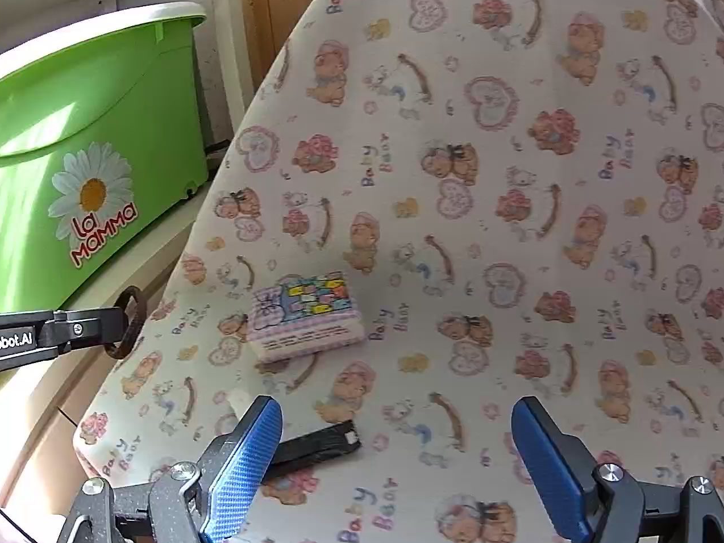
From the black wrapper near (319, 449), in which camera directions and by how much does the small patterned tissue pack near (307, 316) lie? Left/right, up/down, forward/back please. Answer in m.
left 0.015, then up 0.070, then forward 0.042
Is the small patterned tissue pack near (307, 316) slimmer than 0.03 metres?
no
